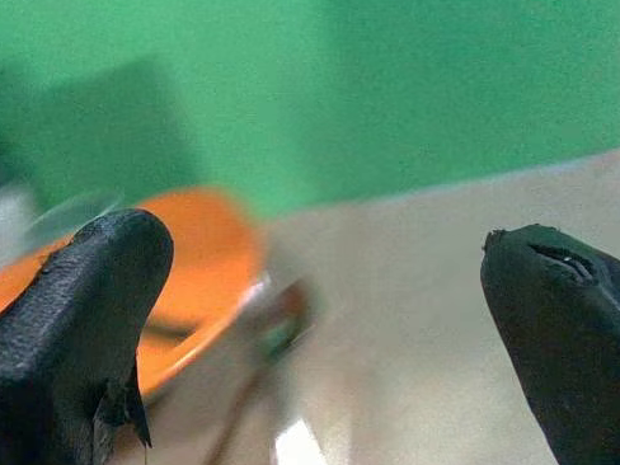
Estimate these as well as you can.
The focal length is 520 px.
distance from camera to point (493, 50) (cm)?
approximately 43.2 cm
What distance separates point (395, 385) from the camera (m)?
approximately 0.302 m
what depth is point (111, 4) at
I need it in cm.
approximately 43.4 cm
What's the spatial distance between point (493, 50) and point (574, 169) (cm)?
approximately 12.9 cm
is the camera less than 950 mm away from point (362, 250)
yep
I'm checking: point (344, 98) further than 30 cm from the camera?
yep
